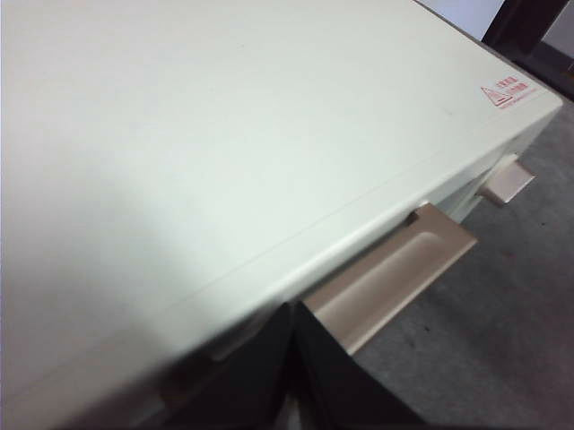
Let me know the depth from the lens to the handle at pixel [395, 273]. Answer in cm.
15.3 cm
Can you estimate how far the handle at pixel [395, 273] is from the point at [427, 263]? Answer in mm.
16 mm
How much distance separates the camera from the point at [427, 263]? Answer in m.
0.160 m
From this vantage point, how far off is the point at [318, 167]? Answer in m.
0.161 m
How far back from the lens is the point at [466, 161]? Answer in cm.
18.8 cm
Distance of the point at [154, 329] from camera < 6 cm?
No
